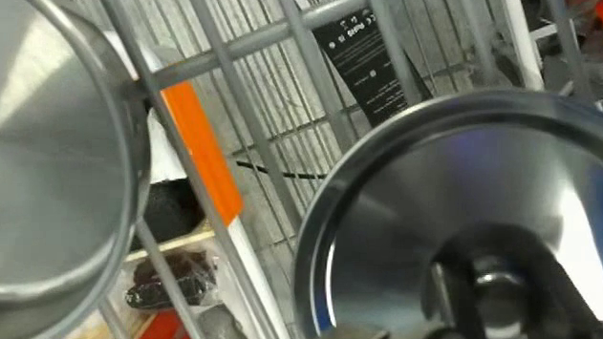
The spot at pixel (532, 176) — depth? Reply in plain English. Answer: From where the picture was taken, the spot at pixel (532, 176) is about 177 mm away.
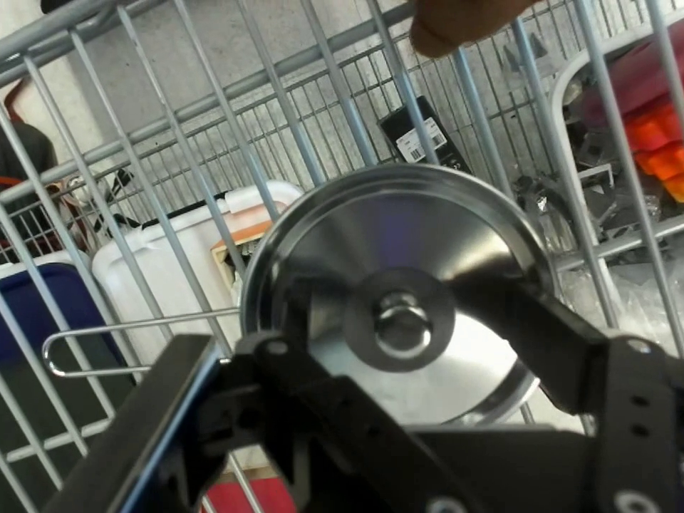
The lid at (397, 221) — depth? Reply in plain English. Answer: From where the picture was taken, the lid at (397, 221) is about 180 mm away.
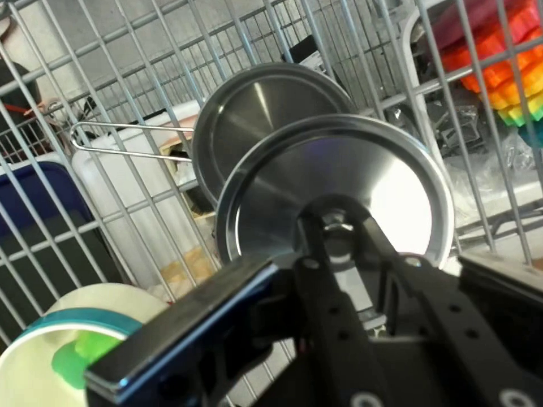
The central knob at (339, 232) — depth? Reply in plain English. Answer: From where the picture was taken, the central knob at (339, 232) is about 172 mm away.
